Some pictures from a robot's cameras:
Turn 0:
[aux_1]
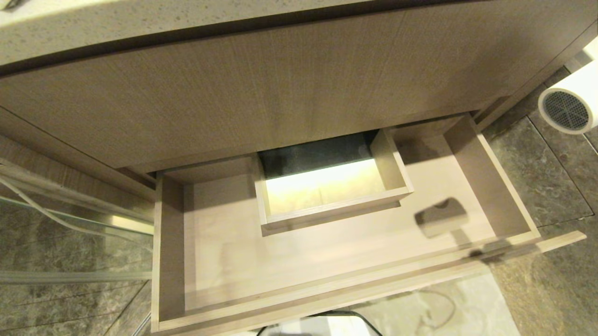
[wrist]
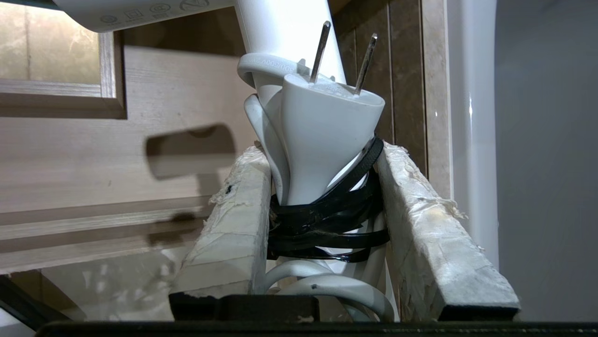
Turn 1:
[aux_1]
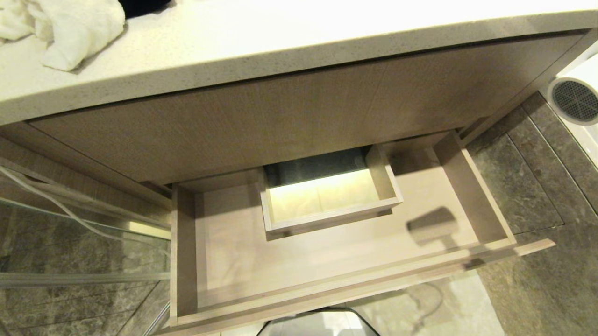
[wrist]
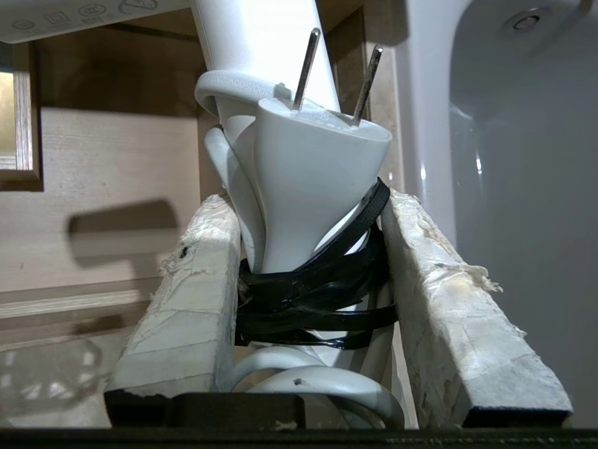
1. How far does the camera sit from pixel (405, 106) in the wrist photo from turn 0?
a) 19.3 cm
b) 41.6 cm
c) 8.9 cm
b)
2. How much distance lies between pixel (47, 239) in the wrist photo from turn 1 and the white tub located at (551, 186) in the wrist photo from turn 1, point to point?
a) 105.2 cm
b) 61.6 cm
a)
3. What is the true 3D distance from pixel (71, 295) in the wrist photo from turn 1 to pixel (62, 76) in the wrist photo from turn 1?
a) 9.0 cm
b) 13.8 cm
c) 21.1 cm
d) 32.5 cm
d)
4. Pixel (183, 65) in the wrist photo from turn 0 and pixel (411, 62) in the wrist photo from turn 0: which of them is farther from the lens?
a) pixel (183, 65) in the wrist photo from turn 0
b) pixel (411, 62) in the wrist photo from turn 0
a)
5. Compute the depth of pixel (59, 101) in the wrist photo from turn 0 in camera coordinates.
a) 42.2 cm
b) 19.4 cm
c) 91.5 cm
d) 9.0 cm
a)
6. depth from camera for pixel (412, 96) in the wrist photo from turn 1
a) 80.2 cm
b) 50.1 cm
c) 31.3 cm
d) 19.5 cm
b)
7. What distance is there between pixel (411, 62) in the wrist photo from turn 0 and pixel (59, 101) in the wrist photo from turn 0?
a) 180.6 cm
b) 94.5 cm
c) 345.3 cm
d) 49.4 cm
d)
